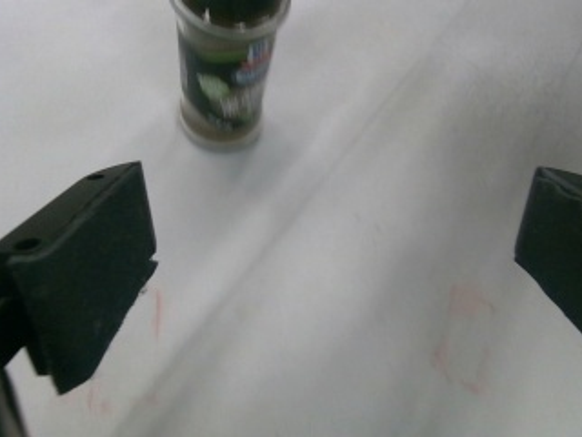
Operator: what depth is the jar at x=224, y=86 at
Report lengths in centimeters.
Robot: 16
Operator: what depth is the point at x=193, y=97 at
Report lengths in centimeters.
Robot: 17
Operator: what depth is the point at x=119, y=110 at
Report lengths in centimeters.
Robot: 20
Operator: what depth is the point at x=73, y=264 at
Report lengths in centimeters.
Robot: 6
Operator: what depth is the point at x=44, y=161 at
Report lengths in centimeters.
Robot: 18
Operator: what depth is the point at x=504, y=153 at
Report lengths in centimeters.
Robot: 24
